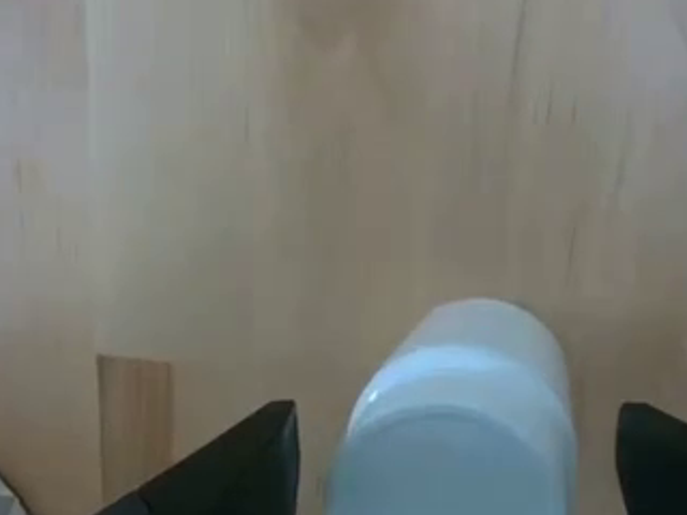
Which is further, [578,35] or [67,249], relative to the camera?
[67,249]

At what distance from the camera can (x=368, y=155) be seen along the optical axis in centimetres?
17.5

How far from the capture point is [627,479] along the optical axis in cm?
9.8

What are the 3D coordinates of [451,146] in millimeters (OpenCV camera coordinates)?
(26, -26, 168)

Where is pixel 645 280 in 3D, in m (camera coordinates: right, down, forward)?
(0.071, 0.005, 0.158)

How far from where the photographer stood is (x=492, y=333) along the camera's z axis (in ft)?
0.44

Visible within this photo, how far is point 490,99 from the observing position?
164mm

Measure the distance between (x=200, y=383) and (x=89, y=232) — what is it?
53 millimetres

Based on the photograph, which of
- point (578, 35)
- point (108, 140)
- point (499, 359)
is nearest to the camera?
point (499, 359)

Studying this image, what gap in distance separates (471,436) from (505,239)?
0.08 meters

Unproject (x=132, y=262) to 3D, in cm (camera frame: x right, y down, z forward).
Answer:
(-5.9, 0.2, 20.0)

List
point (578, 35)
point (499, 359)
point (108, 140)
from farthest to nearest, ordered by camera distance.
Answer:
point (108, 140)
point (578, 35)
point (499, 359)

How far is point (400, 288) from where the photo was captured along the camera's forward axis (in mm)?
177

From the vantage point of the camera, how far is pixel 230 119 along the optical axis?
0.602 feet

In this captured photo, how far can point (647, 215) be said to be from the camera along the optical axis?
0.16 meters

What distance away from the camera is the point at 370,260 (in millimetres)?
179

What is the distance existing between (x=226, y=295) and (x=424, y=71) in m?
0.08

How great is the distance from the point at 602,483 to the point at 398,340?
0.06 metres

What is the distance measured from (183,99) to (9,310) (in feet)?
0.28

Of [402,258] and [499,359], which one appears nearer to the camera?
[499,359]

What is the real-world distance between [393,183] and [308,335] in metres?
0.05

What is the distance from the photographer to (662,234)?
15.6 centimetres

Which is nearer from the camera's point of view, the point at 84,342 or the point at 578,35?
the point at 578,35
